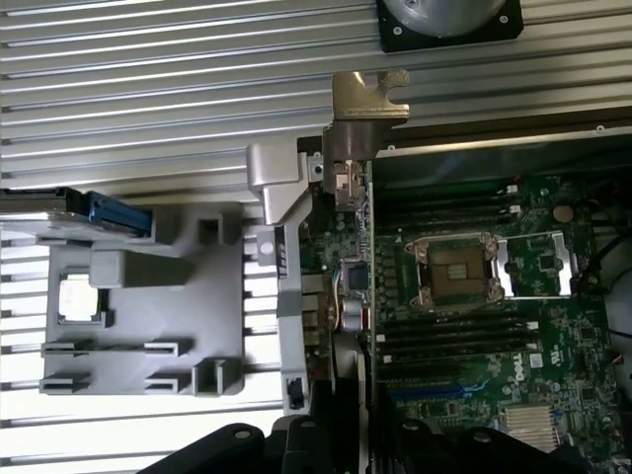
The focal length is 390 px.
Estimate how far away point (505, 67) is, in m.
0.434
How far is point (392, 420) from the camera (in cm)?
10.8
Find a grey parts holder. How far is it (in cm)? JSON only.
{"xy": [150, 278], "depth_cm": 33.9}
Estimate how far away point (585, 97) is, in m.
0.425
